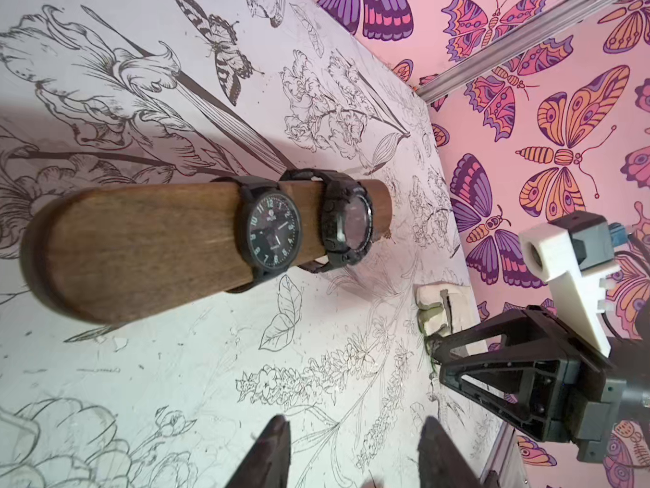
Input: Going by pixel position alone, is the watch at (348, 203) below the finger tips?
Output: no
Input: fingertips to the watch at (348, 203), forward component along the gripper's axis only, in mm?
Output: 140 millimetres
